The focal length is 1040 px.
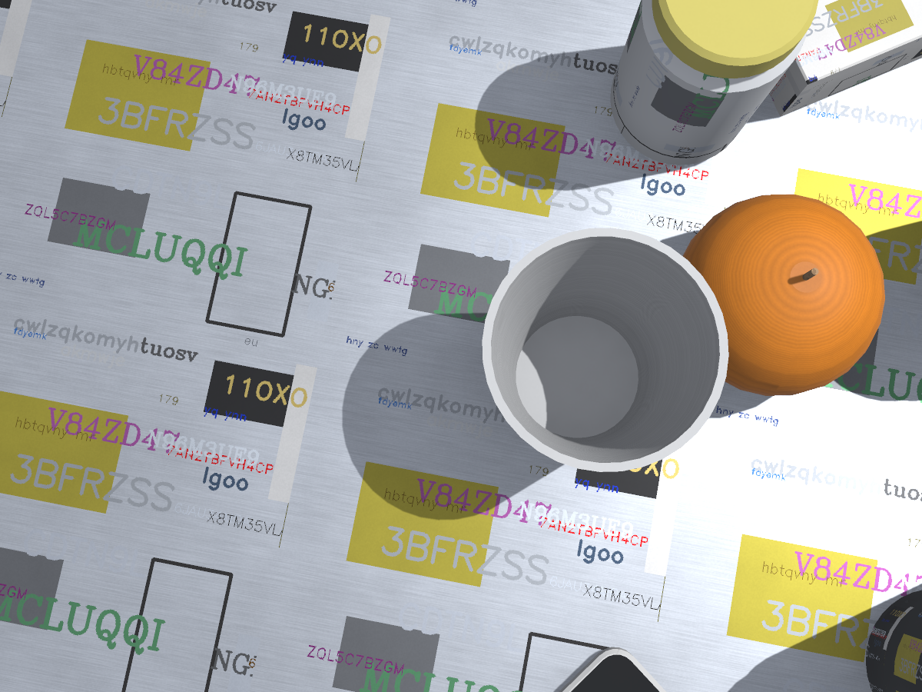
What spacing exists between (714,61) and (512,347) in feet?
0.436

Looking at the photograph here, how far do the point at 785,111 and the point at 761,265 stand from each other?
0.361 ft

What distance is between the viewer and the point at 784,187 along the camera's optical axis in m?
0.461

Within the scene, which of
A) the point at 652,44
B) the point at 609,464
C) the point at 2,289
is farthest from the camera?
the point at 2,289

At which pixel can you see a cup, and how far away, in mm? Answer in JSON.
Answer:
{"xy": [605, 350], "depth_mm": 448}

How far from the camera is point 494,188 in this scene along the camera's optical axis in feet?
1.516

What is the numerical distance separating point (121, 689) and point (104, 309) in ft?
0.528

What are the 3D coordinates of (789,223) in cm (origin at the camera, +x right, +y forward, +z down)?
(12.2, 38.8, -4.6)

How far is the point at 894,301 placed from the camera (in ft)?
1.489

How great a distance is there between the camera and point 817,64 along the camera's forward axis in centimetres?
42.7

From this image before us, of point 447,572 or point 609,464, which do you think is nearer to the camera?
point 609,464

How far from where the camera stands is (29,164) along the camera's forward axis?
0.465 metres

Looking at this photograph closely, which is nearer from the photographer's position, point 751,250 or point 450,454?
point 751,250

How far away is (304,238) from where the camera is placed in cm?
46.0

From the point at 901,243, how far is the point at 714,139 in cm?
10.2

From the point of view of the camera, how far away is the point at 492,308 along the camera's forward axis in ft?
1.167

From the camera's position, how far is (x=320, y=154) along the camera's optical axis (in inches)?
18.29

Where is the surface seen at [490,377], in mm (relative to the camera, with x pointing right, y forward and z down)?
(10, 353, 11)
